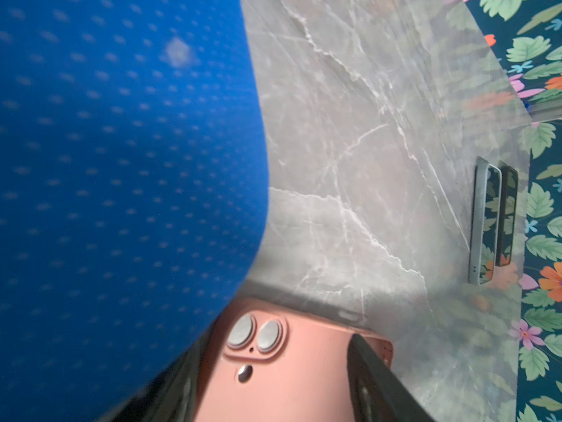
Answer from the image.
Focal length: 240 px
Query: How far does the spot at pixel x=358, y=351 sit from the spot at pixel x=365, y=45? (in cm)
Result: 17.9 centimetres.
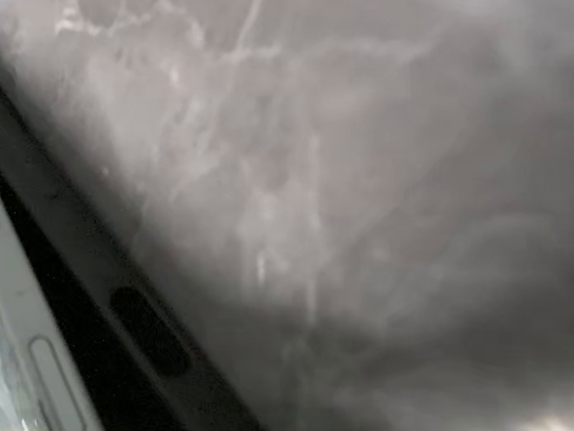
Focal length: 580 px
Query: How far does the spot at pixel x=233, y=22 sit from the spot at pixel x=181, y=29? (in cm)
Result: 1.0 centimetres.
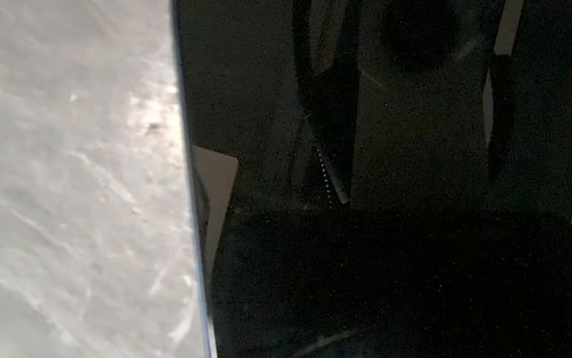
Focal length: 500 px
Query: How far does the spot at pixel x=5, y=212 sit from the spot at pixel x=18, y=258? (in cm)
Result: 1.3 centimetres.
